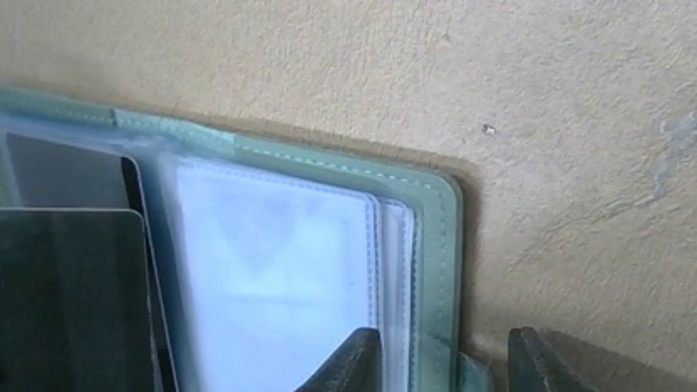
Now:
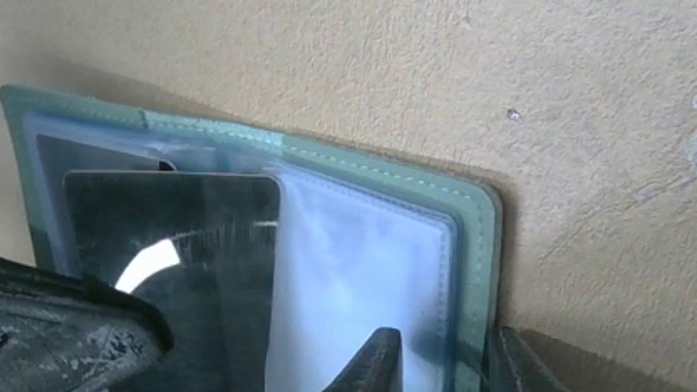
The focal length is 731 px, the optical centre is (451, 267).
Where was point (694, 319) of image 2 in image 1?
[654, 325]
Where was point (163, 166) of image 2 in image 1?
[124, 162]
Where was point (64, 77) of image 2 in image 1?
[19, 68]
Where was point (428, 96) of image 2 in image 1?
[405, 107]
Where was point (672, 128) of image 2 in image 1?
[640, 149]
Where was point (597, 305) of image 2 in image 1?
[564, 310]
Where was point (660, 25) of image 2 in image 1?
[632, 55]
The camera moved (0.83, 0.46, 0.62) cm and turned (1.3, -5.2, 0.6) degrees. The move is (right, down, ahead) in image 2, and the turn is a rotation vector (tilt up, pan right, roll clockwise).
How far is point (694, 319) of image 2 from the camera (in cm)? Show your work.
Match in image 1: (654, 325)
Lens distortion: small
Corrected for the turn = (654, 325) rotated by (-1.3, 5.2, -0.6) degrees = (729, 341)
Shift in x = 729 − 694 = 35 px
Pixels from centre = 729 − 451 = 278 px
Depth = (focal length × move right − pixels from centre × move ahead) / shift = (731 × 0.83 − 278 × 0.62) / 35 = (606.73 − 172.36) / 35 = 434.37 / 35 = 12.4 cm
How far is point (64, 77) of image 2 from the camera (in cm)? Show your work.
Match in image 1: (19, 68)
Lens distortion: small
Corrected for the turn = (19, 68) rotated by (-1.3, 5.2, -0.6) degrees = (104, 99)
Shift in x = 104 − 64 = 40 px
Pixels from centre = 104 − 451 = -347 px
Depth = (focal length × move right − pixels from centre × move ahead) / shift = (731 × 0.83 − (-347) × 0.62) / 40 = (606.73 − (-215.14)) / 40 = 821.87 / 40 = 20.5 cm
